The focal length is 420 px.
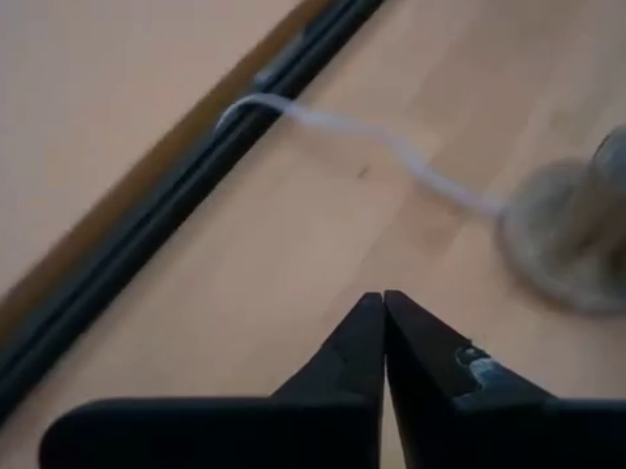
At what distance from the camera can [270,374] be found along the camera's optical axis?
245 mm

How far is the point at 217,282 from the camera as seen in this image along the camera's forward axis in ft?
0.922

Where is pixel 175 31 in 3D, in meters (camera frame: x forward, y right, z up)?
(0.424, -0.134, 0.199)

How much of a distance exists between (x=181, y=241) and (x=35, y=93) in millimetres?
242

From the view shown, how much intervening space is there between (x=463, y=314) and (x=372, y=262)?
0.211 feet

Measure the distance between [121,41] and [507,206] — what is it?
0.394 meters

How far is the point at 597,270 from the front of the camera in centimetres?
23.3

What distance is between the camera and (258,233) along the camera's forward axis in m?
0.293

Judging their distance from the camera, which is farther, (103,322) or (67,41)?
(67,41)

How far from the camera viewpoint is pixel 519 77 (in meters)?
0.324

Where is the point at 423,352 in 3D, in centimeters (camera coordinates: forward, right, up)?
(7.1, 1.9, -2.0)

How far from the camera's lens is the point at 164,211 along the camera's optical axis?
302 mm

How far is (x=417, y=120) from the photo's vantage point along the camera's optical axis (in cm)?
32.0

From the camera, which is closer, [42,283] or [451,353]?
[451,353]

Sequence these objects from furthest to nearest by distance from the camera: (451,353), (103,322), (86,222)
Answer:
(86,222)
(103,322)
(451,353)

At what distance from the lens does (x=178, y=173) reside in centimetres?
31.3

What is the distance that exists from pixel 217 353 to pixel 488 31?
0.340 metres
